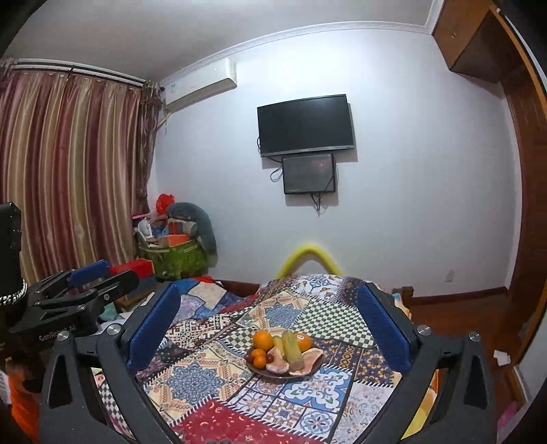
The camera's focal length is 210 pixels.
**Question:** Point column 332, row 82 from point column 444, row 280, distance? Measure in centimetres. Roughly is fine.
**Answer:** 188

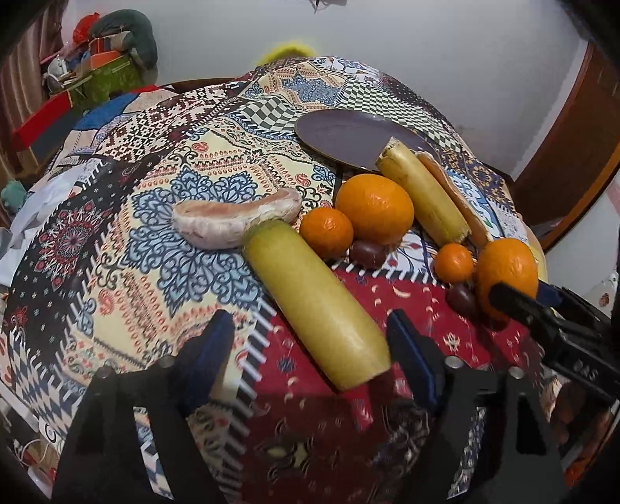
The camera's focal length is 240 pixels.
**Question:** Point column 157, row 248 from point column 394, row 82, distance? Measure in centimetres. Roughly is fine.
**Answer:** 69

